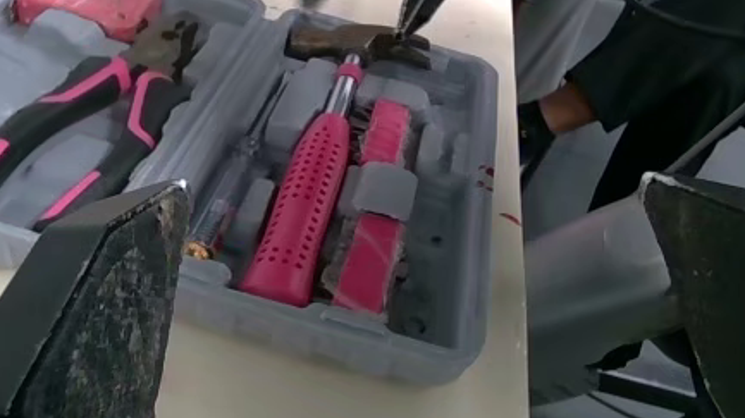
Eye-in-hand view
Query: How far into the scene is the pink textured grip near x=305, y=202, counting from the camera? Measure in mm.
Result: The pink textured grip near x=305, y=202 has a depth from the camera of 247mm.
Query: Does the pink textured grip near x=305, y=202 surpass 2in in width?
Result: Nope.
